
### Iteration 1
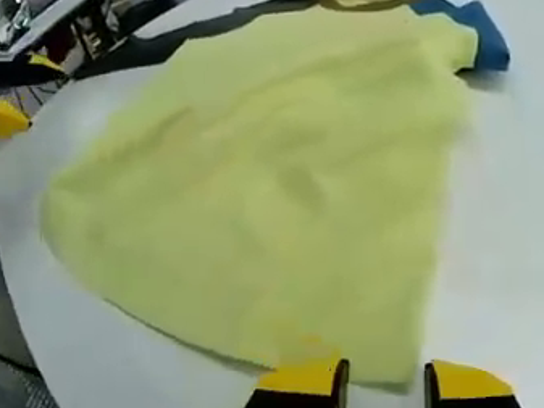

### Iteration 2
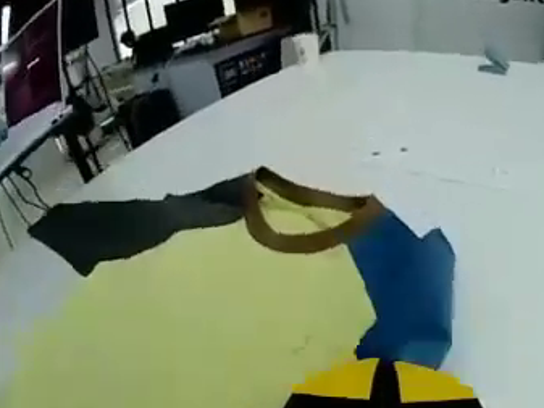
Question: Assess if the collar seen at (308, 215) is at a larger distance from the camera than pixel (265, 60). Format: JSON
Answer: {"result": false}

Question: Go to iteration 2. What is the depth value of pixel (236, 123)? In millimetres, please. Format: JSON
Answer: {"result_mm": 612}

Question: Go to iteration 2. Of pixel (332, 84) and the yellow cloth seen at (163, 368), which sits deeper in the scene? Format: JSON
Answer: {"result": "pixel (332, 84)"}

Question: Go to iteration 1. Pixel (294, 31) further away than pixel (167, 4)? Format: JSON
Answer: {"result": false}

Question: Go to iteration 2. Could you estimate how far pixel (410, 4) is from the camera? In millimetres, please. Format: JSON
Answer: {"result_mm": 2031}

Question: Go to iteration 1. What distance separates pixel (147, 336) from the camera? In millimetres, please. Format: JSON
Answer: {"result_mm": 161}

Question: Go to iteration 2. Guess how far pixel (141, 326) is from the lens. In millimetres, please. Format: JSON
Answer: {"result_mm": 259}

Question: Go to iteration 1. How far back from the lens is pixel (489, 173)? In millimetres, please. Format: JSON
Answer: {"result_mm": 160}

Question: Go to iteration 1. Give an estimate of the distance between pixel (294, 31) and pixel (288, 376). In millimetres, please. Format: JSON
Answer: {"result_mm": 331}

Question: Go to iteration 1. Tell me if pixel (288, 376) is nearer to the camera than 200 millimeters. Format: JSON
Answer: {"result": true}

